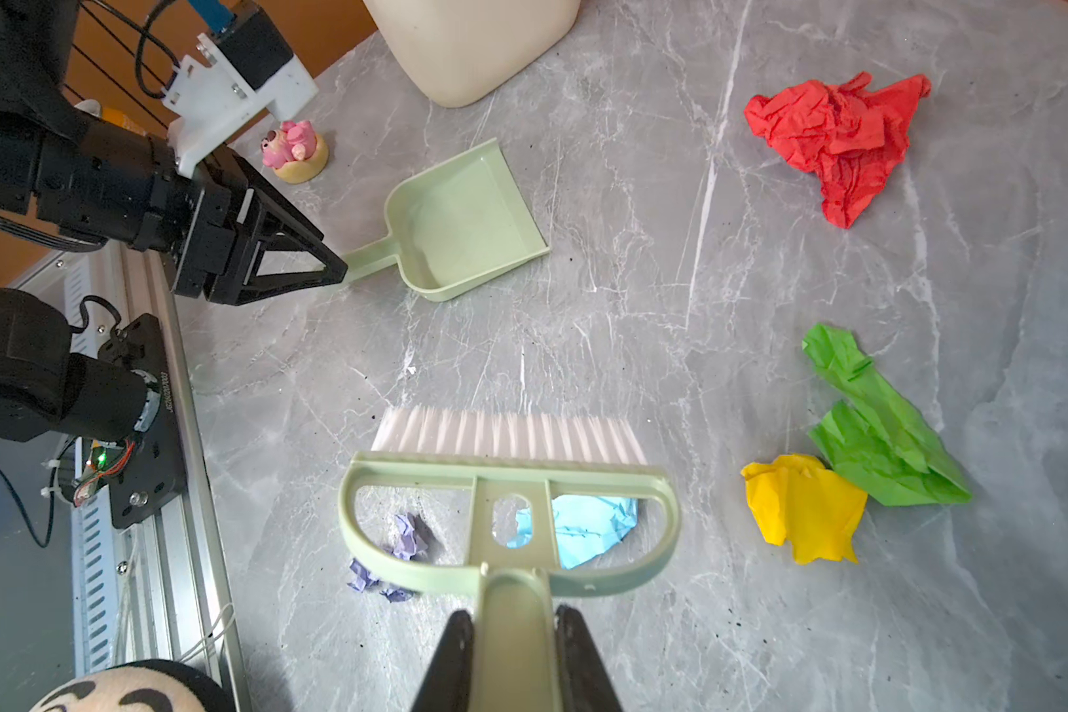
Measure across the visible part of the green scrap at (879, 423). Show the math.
Physical span ≈ 5.6 cm
Edges: (831, 466), (906, 400)
Span in the image = √((906 - 831)² + (466 - 400)²) = 100 px
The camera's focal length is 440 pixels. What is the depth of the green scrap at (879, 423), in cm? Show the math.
Distance = focal length × physical span / span in the image = 440 × 5.6 / 100 = 24.6 cm
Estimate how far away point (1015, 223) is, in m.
0.262
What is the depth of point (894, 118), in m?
0.278
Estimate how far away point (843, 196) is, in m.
0.283
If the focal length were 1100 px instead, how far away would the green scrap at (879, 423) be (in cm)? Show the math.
Distance = focal length × physical span / span in the image = 1100 × 5.6 / 100 = 61.6 cm
